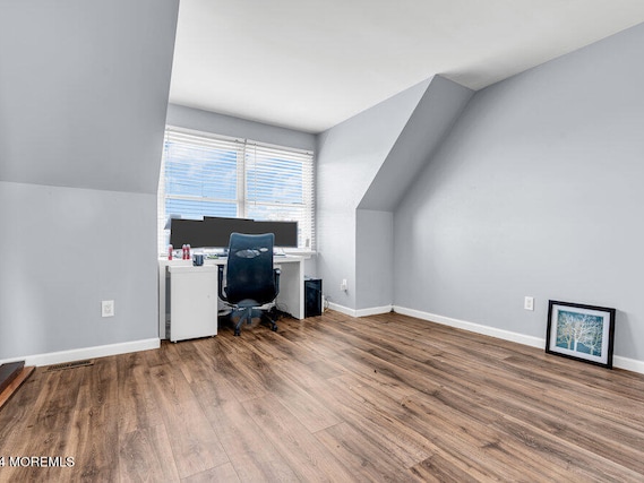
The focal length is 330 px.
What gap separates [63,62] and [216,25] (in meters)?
0.96

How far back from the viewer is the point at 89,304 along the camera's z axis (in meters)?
2.54

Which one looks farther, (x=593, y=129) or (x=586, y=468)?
(x=593, y=129)

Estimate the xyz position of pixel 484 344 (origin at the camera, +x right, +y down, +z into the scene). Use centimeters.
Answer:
(145, 92, 289)

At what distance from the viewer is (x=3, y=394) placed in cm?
191

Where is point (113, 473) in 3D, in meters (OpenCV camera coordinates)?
(-0.82, 0.92, 1.30)

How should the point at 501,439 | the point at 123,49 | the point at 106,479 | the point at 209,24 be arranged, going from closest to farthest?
the point at 106,479
the point at 501,439
the point at 123,49
the point at 209,24

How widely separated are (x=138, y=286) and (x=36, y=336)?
710 mm

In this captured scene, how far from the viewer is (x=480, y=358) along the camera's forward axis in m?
2.57

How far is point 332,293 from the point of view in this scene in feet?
14.0

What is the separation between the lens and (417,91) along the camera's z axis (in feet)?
10.2

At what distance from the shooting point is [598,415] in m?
1.73

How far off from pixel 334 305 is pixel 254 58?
287cm

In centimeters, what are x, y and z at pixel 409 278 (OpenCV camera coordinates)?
(106, 45, 397)

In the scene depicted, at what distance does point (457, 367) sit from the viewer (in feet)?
7.83

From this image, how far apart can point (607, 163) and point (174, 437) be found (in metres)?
3.31

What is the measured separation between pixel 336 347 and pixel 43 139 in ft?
8.55

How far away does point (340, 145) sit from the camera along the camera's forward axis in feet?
13.5

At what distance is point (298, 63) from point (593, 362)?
3.28 metres

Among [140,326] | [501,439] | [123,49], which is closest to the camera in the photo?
[501,439]

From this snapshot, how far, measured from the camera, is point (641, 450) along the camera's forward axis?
1438 millimetres

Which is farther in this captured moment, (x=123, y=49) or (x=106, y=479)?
(x=123, y=49)

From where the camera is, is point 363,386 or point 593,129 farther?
point 593,129
